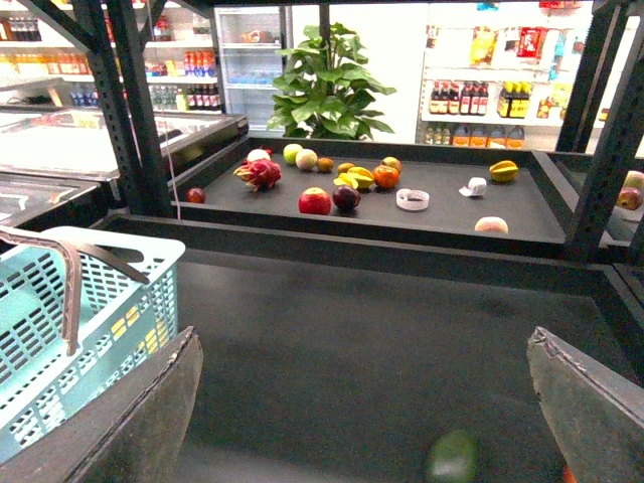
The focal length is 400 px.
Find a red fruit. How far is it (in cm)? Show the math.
Pixel: (314, 201)
Endpoints: (299, 201), (330, 201)
Apparent size = 330 - 299 = 31 px
True size ~ 8.9 cm
Depth = focal length * true size / apparent size = 400 * 8.9 / 31 = 114.8 cm
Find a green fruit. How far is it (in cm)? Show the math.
Pixel: (453, 458)
Endpoints: (429, 456), (477, 456)
Apparent size = 477 - 429 = 48 px
True size ~ 5.8 cm
Depth = focal length * true size / apparent size = 400 * 5.8 / 48 = 48.3 cm
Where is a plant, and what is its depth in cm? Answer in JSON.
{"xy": [312, 113], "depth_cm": 223.2}
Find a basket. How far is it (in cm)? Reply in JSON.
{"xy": [115, 321], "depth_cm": 48.4}
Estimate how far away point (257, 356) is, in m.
0.688
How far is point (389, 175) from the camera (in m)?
1.329
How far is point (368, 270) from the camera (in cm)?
91.0
